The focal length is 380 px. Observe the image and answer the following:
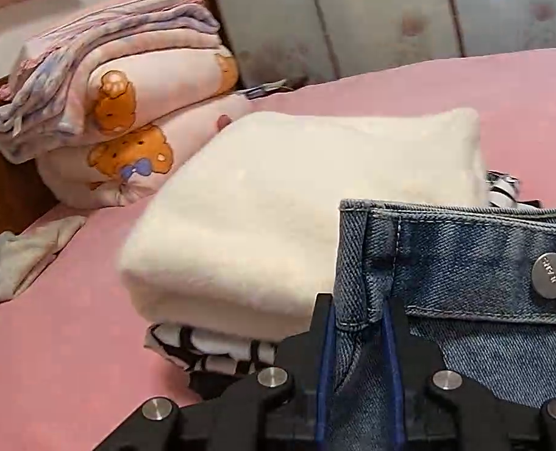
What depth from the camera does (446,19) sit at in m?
1.532

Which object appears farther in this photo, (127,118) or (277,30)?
(277,30)

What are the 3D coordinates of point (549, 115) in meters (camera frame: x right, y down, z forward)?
(0.494, -0.206, 0.538)

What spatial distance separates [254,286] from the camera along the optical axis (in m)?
0.247

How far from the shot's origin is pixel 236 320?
0.254 m

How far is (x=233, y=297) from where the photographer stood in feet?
0.815

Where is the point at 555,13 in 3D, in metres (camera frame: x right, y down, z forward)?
(1.314, -1.066, 1.243)

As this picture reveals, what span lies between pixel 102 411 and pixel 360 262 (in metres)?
0.379

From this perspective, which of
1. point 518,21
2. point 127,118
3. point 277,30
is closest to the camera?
point 127,118

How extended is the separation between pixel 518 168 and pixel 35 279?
98.5 cm

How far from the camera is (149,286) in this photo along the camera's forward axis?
268 millimetres

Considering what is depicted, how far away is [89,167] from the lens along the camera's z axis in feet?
3.147

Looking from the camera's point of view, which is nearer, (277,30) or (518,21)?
(518,21)

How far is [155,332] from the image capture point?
303mm

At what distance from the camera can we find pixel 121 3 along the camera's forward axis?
89.1cm

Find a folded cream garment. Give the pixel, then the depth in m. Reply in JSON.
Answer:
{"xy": [305, 220], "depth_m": 0.274}

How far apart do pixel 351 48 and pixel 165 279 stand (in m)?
1.924

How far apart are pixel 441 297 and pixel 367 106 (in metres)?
0.888
